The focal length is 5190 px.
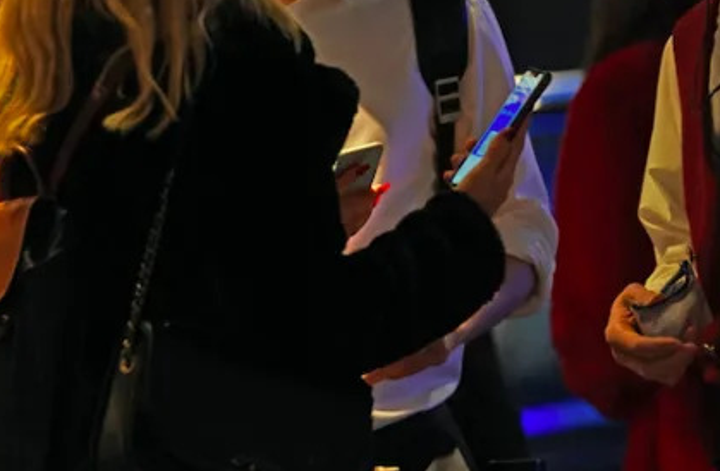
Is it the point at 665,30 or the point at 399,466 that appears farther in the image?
the point at 665,30

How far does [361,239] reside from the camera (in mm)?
7306

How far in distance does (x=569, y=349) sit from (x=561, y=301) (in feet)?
0.30

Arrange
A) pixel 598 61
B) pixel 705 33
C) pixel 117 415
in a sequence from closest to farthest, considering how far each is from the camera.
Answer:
pixel 117 415, pixel 705 33, pixel 598 61

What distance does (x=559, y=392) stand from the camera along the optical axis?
12.4 meters

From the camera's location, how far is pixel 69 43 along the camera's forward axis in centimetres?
520

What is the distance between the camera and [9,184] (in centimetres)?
535

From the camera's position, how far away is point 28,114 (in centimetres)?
523

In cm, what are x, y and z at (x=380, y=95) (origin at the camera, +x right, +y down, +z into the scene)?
(3, -20, 732)

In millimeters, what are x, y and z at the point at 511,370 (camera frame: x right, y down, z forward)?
(357, 318, 12238)

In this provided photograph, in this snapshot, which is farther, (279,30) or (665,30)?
(665,30)

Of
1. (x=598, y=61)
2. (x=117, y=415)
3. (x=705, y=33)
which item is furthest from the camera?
(x=598, y=61)

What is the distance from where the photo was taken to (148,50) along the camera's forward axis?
5039mm

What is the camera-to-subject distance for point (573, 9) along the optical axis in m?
15.6

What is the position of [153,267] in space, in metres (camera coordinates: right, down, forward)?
(-0.20, 0.03, 5.05)

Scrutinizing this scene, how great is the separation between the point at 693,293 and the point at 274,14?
148 centimetres

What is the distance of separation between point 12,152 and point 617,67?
3.48 meters

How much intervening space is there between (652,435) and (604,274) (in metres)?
0.41

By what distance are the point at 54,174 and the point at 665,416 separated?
11.4 ft

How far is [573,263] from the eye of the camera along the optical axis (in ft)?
28.0

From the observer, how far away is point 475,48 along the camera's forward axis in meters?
7.45

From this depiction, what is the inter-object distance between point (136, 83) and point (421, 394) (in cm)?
223

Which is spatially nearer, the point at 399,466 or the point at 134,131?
the point at 134,131
